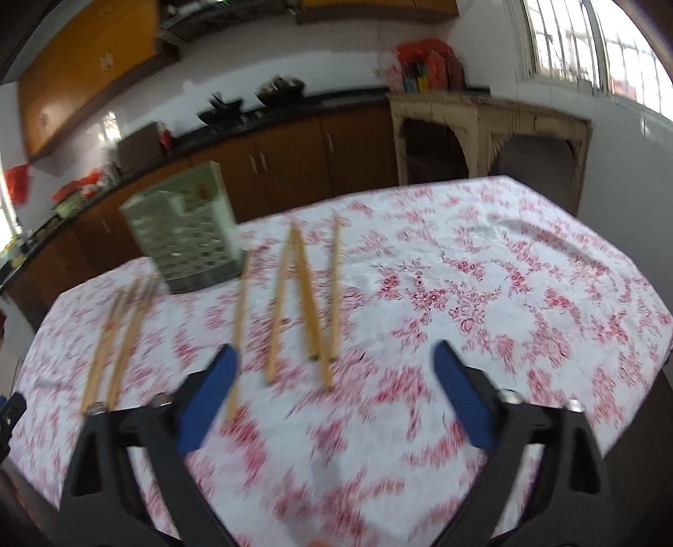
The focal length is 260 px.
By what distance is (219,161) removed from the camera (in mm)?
1243

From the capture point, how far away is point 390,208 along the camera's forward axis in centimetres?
41.9

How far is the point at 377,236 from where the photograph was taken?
356mm

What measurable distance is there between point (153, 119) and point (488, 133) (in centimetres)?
215.9

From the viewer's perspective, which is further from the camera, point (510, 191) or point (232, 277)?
point (510, 191)

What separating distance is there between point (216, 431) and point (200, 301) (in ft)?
0.589

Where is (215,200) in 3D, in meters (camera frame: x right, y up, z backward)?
(-0.143, 0.087, -0.276)

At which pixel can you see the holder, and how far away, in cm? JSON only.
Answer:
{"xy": [189, 236], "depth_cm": 27.7}

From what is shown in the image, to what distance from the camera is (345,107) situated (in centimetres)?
121.1

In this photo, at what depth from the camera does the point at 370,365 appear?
202 mm

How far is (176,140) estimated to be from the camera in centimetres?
151.0

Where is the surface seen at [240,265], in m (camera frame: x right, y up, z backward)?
(-0.128, 0.011, -0.331)

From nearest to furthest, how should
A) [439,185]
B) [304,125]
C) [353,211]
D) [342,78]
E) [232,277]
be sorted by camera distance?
[232,277], [353,211], [439,185], [304,125], [342,78]

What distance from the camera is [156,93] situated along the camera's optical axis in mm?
1247

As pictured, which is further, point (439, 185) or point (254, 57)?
point (254, 57)

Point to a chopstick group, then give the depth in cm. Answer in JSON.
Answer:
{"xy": [310, 304], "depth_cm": 26.3}

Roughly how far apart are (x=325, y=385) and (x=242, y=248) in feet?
0.796

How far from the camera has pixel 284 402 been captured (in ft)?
0.607

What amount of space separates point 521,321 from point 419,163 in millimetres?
1143
